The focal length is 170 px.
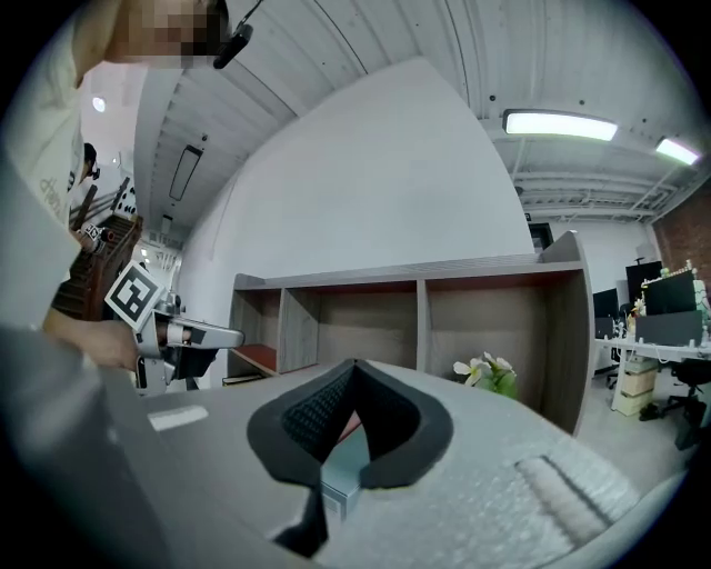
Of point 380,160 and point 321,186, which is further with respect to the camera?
point 321,186

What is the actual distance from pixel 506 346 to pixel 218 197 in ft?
9.247

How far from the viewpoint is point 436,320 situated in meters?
0.327

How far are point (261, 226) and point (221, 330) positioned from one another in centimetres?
77.9

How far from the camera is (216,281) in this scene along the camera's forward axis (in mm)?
1015

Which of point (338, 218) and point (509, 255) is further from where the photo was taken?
point (338, 218)

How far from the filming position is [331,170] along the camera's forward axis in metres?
0.611

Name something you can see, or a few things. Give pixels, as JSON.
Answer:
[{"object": "blue book", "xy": [340, 472]}]

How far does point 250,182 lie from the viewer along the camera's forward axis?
1094mm

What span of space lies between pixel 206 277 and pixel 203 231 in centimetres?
99.4

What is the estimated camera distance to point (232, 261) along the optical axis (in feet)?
2.953

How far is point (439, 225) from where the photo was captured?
372 mm

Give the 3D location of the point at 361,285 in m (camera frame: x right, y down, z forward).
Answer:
(0.008, 0.013, 0.298)

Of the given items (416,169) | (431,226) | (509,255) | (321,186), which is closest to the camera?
(509,255)

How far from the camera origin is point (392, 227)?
43.1cm

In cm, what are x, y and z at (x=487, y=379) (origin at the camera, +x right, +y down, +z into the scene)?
(18.2, 14.3, 17.8)

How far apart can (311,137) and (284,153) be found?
240 mm

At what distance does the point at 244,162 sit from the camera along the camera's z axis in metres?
1.426
